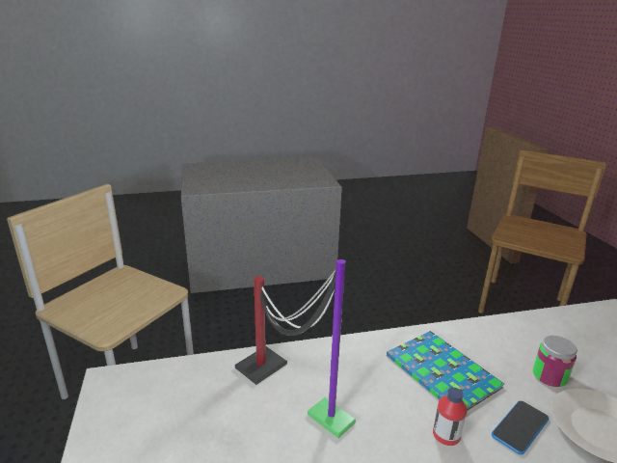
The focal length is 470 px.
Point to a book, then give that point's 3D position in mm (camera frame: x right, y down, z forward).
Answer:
[444, 368], at (335, 337, 1142)

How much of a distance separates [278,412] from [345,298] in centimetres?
173.7

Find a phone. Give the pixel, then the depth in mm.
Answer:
[520, 427], 991 mm

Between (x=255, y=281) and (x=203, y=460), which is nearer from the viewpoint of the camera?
(x=203, y=460)

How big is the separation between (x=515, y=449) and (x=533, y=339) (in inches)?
16.24

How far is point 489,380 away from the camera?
110.9 cm

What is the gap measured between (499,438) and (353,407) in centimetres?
30.8

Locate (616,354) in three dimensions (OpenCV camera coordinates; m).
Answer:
(0.811, 0.324, 1.225)

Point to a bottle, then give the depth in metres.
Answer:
[450,418], 0.924 metres

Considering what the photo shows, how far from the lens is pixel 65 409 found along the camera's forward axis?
1.946 metres

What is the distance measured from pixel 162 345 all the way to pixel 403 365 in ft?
5.036

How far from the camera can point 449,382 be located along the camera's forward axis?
43.33 inches

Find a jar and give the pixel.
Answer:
[554,361]

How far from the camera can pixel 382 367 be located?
1157mm

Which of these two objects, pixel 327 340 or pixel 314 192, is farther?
pixel 314 192

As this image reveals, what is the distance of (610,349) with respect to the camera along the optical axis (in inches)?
48.90

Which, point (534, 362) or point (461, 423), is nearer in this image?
point (461, 423)

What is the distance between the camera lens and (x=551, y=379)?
110.1 cm

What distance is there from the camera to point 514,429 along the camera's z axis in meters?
0.986

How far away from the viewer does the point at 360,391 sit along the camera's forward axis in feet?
3.562

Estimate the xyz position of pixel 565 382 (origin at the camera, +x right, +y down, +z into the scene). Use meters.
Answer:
(0.610, 0.358, 1.104)
